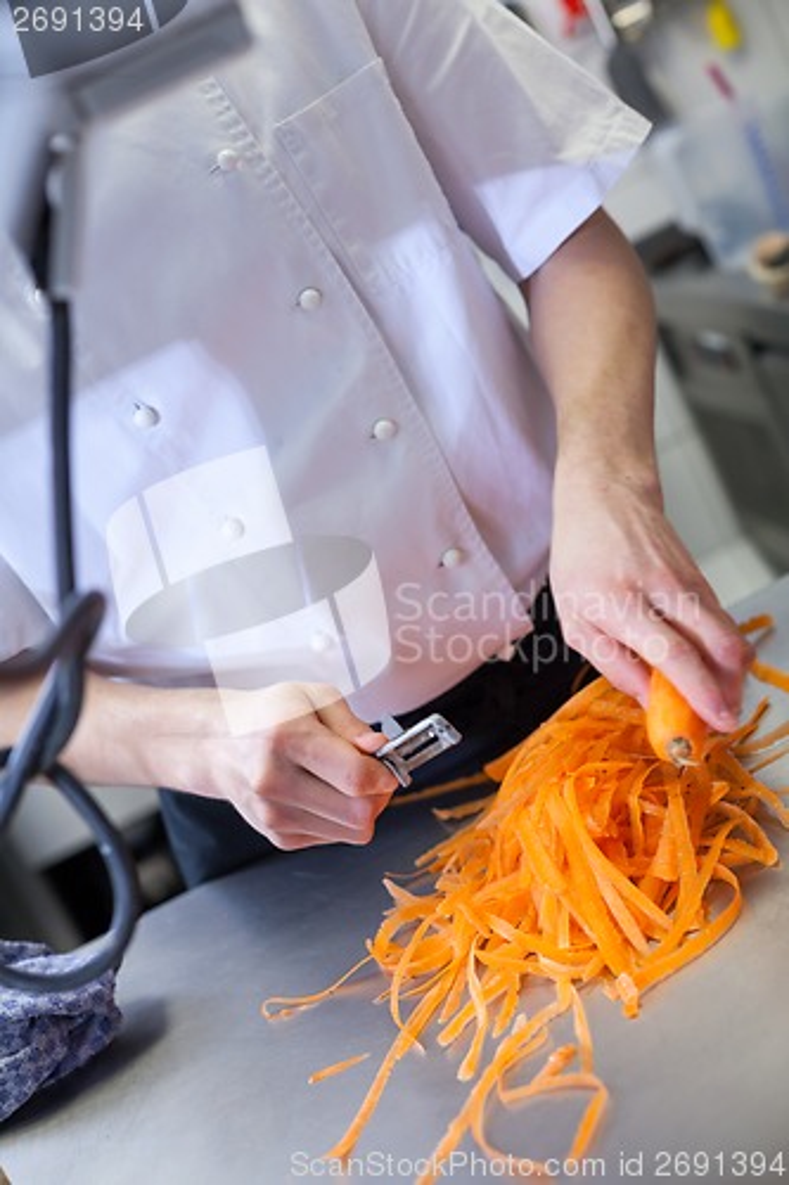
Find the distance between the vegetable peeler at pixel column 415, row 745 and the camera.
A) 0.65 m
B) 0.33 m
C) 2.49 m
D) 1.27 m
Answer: D
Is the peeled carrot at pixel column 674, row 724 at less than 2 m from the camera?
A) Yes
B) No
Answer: A
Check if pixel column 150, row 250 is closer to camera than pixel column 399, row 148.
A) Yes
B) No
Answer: A
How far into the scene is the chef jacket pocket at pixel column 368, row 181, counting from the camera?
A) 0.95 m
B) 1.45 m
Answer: B
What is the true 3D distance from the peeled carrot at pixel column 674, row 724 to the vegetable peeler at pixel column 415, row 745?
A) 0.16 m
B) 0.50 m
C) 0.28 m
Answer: A
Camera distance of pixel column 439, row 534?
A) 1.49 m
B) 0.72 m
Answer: A
